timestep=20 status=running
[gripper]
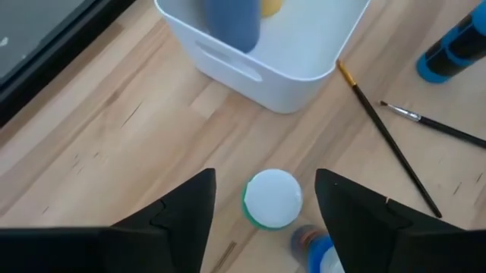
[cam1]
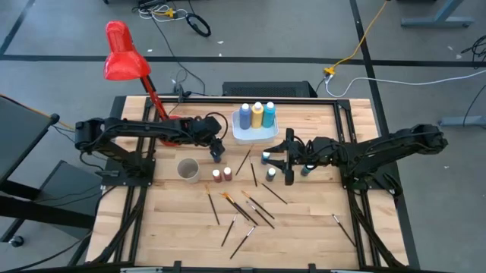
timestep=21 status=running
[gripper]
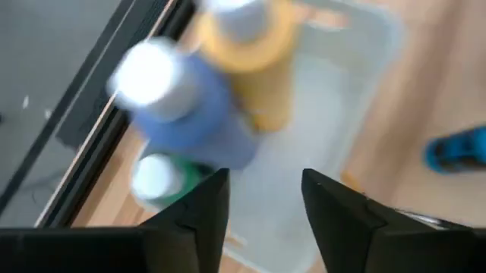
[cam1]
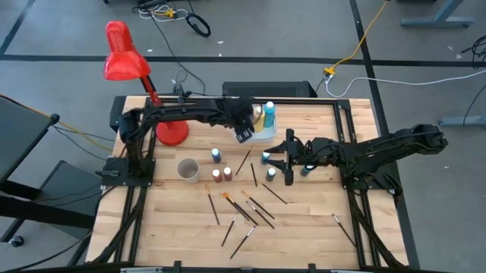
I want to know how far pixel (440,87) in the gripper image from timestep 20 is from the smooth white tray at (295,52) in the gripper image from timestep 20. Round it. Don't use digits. Fourteen centimetres.
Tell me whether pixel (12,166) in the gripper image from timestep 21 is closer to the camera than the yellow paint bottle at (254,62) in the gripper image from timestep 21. No.
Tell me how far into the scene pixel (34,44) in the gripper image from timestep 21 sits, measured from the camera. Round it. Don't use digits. One hundred forty-three centimetres.
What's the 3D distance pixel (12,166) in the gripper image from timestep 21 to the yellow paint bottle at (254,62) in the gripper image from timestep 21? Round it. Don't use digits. One hundred seventy-two centimetres.
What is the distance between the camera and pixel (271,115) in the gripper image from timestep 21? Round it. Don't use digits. Nineteen centimetres.
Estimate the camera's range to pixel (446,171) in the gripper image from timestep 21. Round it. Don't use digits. Twenty centimetres.
